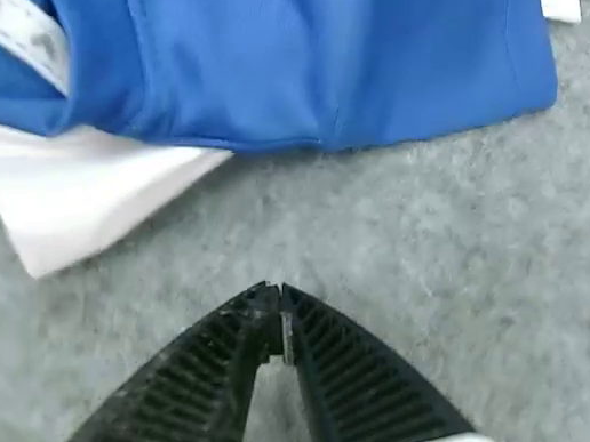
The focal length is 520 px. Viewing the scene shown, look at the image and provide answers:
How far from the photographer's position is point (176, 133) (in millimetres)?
133

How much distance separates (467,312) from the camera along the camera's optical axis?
170 millimetres

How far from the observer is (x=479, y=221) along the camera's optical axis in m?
0.178

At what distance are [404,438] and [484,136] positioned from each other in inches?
5.15

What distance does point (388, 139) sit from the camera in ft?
0.561

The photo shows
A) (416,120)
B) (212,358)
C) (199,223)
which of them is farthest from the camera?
(416,120)

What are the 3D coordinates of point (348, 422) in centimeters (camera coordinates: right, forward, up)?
(0.9, 8.8, -3.4)

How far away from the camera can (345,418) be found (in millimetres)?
90

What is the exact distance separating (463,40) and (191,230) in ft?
0.373

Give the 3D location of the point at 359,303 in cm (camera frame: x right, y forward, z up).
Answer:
(2.0, 16.0, -2.6)

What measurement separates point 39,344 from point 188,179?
0.184ft

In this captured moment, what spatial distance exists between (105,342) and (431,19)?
0.141 m

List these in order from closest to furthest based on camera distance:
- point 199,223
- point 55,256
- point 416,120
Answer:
point 55,256, point 199,223, point 416,120

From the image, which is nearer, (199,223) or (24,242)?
(24,242)

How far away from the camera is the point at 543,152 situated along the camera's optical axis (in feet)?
0.628

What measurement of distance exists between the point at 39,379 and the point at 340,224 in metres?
0.092

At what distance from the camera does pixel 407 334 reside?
162mm

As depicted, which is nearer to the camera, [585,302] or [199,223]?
[199,223]

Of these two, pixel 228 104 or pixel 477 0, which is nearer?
pixel 228 104

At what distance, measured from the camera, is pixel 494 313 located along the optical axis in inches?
6.79

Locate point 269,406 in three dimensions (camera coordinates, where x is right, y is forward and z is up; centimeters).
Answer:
(-0.7, 14.6, -5.2)

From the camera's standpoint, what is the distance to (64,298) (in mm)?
138

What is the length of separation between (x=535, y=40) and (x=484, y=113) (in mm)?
38
